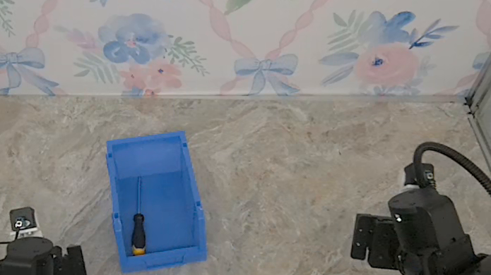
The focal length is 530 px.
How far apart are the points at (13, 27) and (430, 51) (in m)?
0.904
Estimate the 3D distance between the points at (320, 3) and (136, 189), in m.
0.530
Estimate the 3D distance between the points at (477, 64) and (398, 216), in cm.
76.2
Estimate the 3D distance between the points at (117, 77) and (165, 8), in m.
0.219
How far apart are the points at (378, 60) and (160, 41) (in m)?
0.490
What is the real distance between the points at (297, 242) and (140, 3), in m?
0.568
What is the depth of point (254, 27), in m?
1.107
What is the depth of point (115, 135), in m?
1.158
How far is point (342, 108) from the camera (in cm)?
121.3
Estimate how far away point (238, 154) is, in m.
1.130
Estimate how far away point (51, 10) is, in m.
1.077
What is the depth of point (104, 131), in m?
1.171
